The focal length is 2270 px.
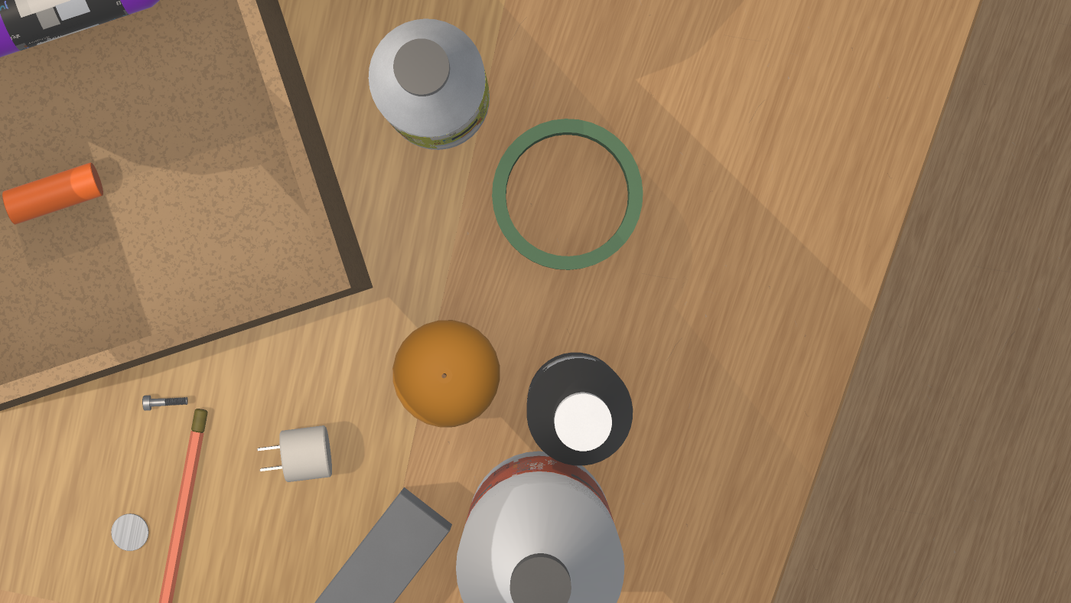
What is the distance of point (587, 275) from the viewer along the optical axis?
1.414 m

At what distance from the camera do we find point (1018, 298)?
7.153 feet

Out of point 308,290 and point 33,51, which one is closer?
point 308,290

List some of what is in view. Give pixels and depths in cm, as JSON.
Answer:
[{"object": "bottle", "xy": [430, 83], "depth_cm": 121.5}, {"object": "cylinder", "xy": [52, 193], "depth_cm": 138.8}]

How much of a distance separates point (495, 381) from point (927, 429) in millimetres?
907

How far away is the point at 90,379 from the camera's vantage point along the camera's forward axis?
136.2 cm

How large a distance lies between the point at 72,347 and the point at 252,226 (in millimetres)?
135

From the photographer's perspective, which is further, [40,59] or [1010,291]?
[1010,291]

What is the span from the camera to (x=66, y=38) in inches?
55.49

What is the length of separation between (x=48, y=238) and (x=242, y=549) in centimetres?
22.8

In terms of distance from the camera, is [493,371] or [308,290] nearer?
[308,290]

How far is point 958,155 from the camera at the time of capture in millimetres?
2179

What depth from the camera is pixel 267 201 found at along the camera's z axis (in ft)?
4.626

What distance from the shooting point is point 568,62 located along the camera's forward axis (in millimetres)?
1413

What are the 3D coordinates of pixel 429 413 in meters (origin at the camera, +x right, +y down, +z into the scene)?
(-0.064, 0.067, 1.363)

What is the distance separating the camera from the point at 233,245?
1.410 metres

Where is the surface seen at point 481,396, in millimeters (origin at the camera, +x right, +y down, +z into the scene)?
(-32, 57, 1364)

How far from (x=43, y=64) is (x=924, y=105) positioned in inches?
21.60
